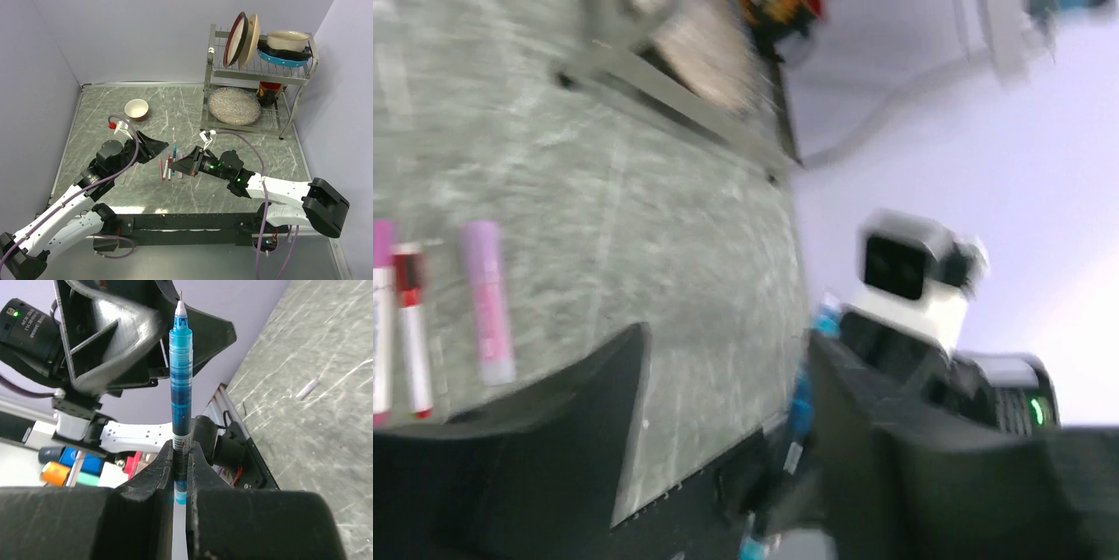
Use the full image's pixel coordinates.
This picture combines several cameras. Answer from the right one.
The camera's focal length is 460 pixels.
The side-to-side move that centers the gripper on the red-tipped pen near column 414, row 350 is 20.4 cm to the left.
The side-to-side move that centers the gripper on the lilac cap near column 484, row 248 is 18.0 cm to the left.
Moving straight along its axis, the tool tip reaches the level of the red-tipped pen near column 414, row 350 after 6.5 cm.
